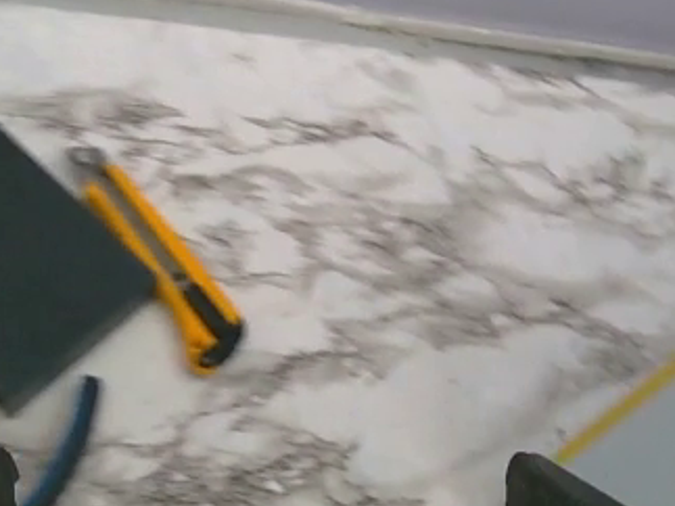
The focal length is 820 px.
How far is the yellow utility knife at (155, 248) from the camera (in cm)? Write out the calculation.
Physical size ≈ 14.0 cm
Opposite edges: (92, 149), (226, 359)
Size in the image = √((226 - 92)² + (359 - 149)²) = 249 px
Depth = focal length · physical size / size in the image = 820 · 14.0 / 249 = 46.1 cm
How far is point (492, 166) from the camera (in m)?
0.564
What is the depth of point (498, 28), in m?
0.629
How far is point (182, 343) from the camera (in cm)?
43.5
